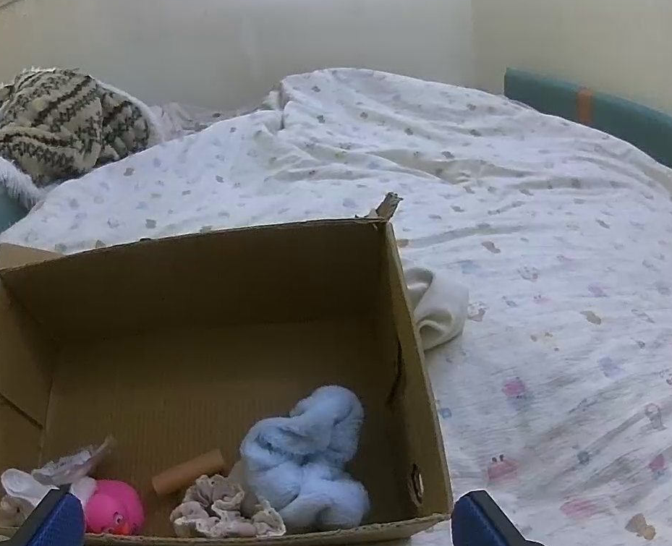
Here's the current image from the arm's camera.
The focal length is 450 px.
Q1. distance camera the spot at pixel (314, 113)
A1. Approximately 1.237 m

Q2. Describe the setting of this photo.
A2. It looks like a bed covered with a white sheet with a small colorful print, next to a plain pale wall.

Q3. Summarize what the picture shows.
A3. An open cardboard box holding a fluffy light blue item, a scrunchie, a tan cylinder, a pink toy and a few other small things sits on a white printed sheet, with a patterned fuzzy cloth bundled behind it.

